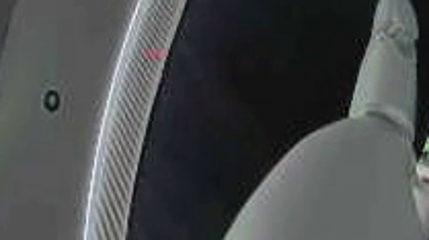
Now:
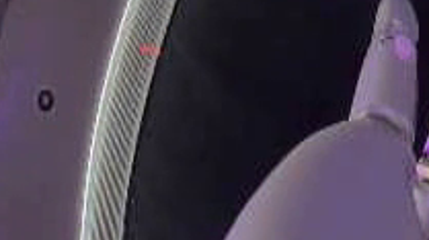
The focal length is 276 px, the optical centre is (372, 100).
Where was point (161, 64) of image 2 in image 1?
[169, 68]
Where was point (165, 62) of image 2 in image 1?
[173, 66]
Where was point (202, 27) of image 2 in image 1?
[209, 33]
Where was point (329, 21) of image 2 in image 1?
[336, 31]
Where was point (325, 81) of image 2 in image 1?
[332, 90]
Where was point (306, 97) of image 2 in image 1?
[313, 106]
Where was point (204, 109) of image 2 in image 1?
[210, 114]
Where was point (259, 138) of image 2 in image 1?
[265, 145]
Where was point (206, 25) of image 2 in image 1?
[213, 31]
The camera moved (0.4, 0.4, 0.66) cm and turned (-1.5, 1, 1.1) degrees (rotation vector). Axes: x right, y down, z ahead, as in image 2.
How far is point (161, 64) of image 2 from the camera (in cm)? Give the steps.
In image 1: (169, 68)
Lens distortion: too large to triangulate
Estimated depth ≈ 125.8 cm
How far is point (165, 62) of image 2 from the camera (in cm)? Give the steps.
In image 1: (173, 66)
Lens distortion: too large to triangulate
Estimated depth ≈ 123.5 cm
